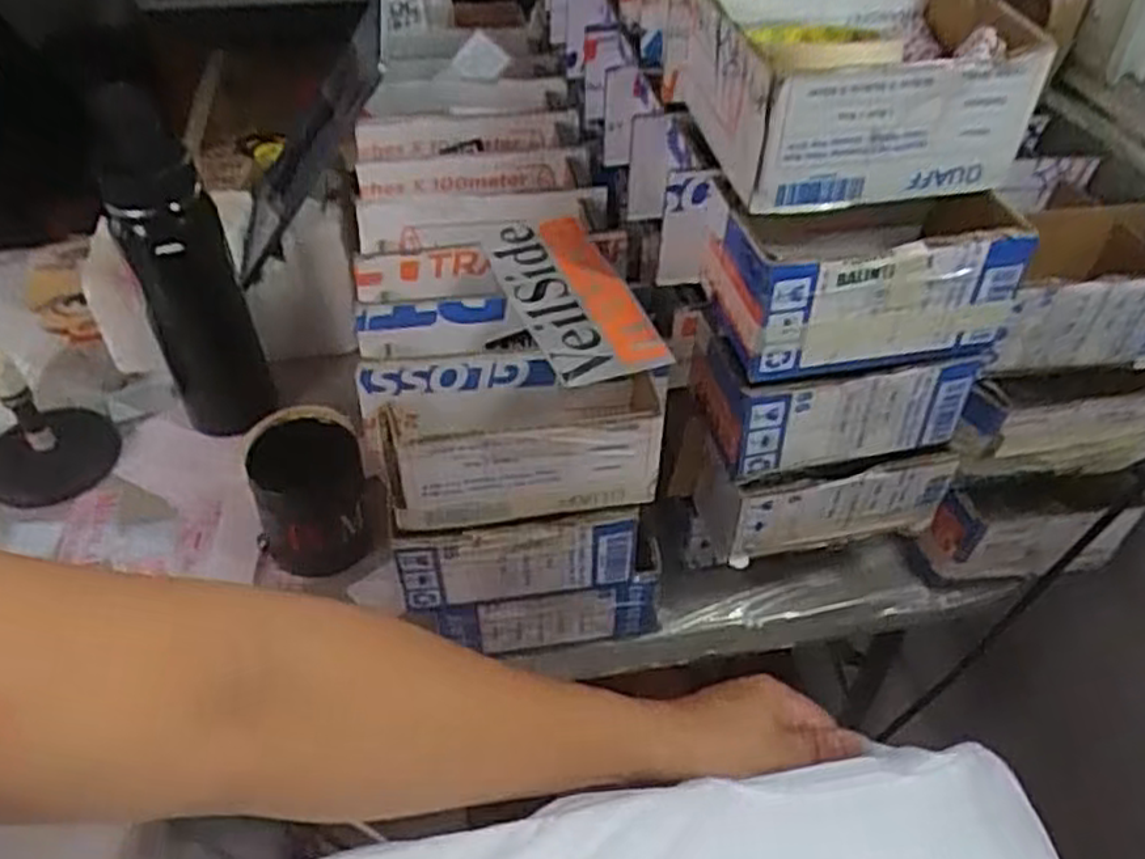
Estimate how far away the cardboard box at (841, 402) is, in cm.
56.1
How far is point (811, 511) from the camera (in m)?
0.581
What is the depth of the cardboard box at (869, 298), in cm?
51.4
